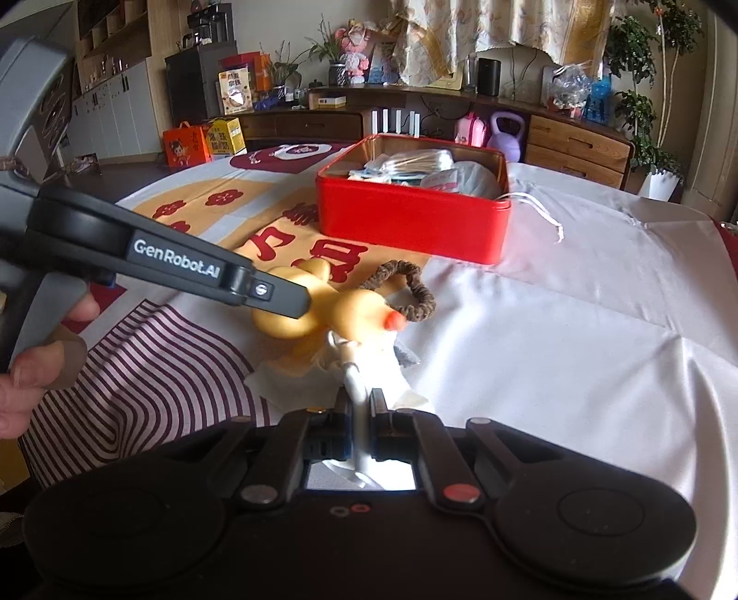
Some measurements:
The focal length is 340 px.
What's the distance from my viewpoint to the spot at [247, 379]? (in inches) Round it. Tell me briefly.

From where the picture was taken, the spot at [247, 379] is about 8 inches away.

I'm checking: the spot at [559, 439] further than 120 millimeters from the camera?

Yes.

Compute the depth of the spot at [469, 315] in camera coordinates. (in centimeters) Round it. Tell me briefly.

Relative to the camera, the spot at [469, 315] sits at a depth of 24 centimeters.

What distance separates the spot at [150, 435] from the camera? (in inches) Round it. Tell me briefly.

The depth of the spot at [150, 435] is 7 inches.

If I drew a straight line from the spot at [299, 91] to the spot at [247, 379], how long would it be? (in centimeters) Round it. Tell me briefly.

As the crow flies, the spot at [299, 91] to the spot at [247, 379] is 212 centimeters.

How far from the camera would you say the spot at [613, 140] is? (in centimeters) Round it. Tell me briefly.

The range from the camera to the spot at [613, 140] is 104 centimeters.

